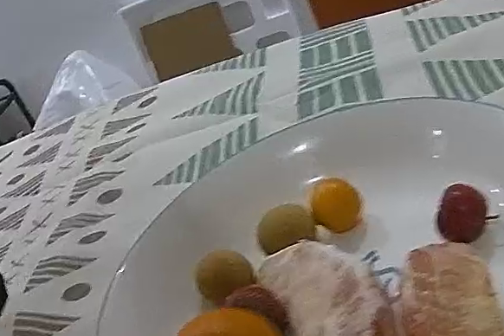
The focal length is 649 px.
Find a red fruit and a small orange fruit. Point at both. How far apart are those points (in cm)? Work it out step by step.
Red fruit: pixel (463, 212), depth ≈ 25.8 cm
Small orange fruit: pixel (334, 203), depth ≈ 29.1 cm
Gap across the image ≈ 5.1 cm
Depth gap = 29.1 - 25.8 = 3.3 cm
Straight-line distance = sqrt(gap across the image^2 + depth gap^2) = sqrt(5.1^2 + 3.3^2) = 6.1 cm
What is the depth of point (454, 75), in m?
0.39
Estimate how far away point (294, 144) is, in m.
0.33
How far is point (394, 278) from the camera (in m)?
0.27
